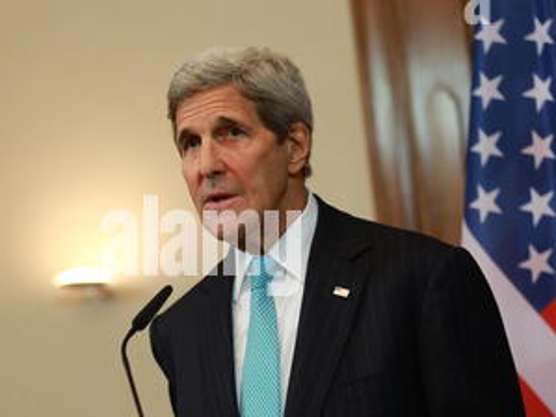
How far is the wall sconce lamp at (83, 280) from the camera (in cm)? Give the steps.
Opposite edges: (53, 279), (113, 284)
True size ≈ 23.7 cm
Apparent size = sqrt((113 - 53)^2 + (284 - 279)^2) = 60 px
Focal length ≈ 1130 px
Distance = focal length * true size / apparent size = 1130 * 23.7 / 60 = 446.4 cm
